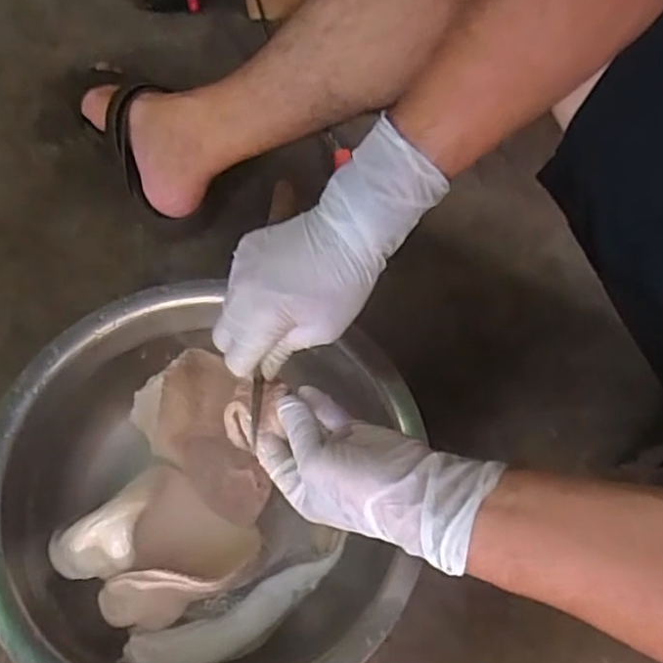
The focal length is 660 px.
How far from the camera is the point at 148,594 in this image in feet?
1.543

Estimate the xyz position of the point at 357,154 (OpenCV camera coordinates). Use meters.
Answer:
(0.016, -0.109, 0.412)

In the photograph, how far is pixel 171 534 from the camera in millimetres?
509

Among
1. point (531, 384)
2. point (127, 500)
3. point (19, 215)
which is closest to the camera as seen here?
point (127, 500)

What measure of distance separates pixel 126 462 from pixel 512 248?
0.457 meters

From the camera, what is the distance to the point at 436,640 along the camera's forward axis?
0.522 m

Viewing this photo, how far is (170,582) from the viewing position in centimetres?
47.1

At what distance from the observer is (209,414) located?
0.557 meters

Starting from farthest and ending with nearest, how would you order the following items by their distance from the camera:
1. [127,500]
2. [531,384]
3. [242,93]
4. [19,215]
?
[19,215] > [531,384] > [242,93] > [127,500]

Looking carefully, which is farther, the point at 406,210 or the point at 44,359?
the point at 44,359

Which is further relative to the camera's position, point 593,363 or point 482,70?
point 593,363

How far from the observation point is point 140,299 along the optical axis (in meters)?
0.549

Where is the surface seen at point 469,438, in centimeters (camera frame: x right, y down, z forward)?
(13.3, 10.3, 63.2)

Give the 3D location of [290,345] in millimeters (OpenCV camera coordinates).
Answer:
(-28, 10, 442)

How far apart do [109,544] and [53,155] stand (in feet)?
1.616

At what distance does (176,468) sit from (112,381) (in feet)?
0.332

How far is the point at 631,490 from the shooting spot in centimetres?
32.3

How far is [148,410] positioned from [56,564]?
0.140m

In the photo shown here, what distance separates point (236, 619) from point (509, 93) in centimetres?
40.6

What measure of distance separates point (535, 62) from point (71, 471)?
1.571ft

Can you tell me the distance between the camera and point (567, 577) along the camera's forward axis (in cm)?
31.4

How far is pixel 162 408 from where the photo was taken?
0.548 m

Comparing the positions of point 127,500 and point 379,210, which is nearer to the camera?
point 379,210
